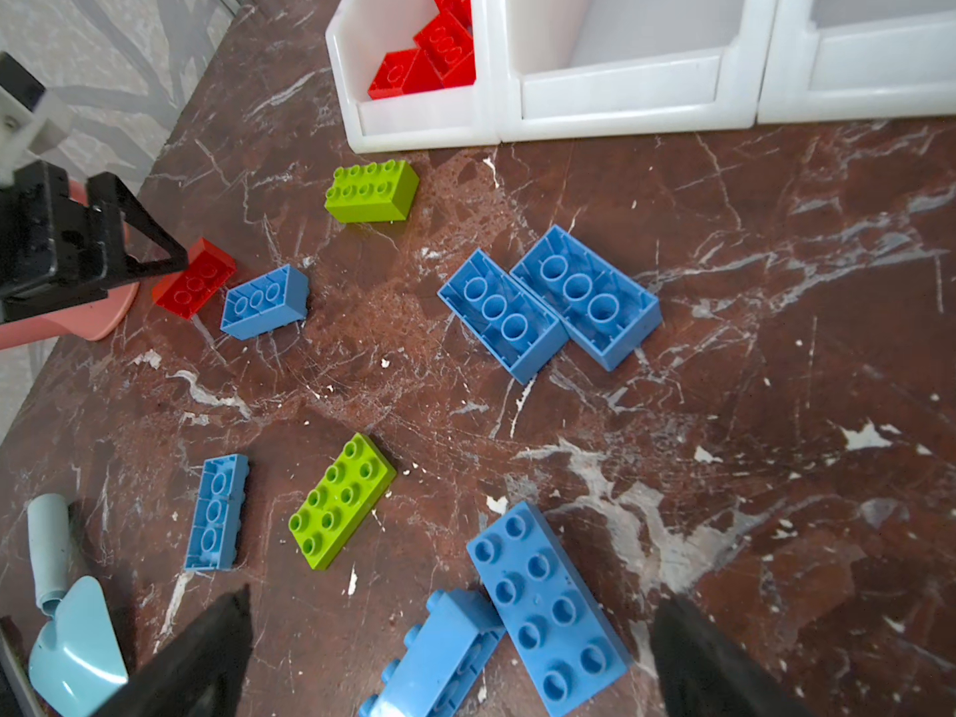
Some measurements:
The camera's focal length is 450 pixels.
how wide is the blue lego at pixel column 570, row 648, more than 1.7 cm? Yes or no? yes
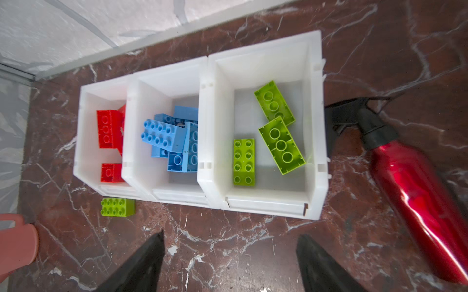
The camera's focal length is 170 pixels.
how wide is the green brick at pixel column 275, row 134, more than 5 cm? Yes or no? no
